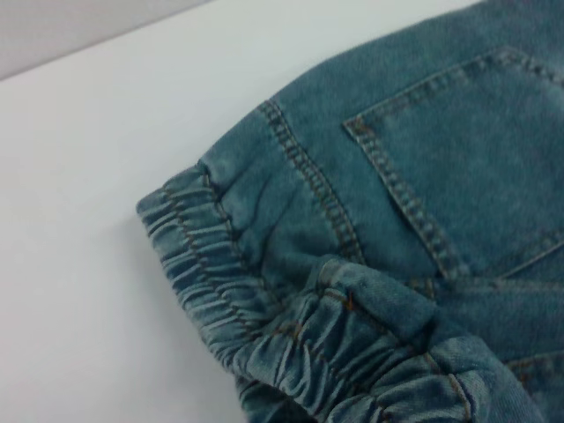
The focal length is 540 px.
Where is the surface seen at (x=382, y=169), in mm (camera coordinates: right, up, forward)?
(56, 23, 284)

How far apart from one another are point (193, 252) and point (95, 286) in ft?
0.18

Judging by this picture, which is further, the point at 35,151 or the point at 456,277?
the point at 35,151

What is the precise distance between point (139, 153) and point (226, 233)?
3.20 inches

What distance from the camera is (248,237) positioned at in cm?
27.1

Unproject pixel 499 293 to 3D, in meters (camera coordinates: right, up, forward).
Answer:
(0.104, -0.037, 0.253)

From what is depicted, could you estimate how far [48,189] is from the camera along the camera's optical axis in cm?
30.7

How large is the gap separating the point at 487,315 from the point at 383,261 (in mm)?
52

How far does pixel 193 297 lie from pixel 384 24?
0.20 metres

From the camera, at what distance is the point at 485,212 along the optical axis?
0.27 meters

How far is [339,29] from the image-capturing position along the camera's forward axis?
0.34 m

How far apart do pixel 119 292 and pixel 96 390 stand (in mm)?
48

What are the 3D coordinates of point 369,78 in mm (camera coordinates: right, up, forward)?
(53, 76, 307)

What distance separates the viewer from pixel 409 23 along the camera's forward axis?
0.33 m

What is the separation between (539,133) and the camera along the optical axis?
0.29 meters

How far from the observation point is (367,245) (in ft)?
0.85

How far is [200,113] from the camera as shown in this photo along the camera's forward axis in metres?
0.32

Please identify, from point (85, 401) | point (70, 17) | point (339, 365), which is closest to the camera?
point (339, 365)

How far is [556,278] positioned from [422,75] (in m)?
0.13

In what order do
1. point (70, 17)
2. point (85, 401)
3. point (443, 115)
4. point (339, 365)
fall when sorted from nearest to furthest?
point (339, 365), point (85, 401), point (443, 115), point (70, 17)

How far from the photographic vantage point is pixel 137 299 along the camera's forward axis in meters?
0.27

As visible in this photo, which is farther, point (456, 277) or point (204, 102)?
point (204, 102)
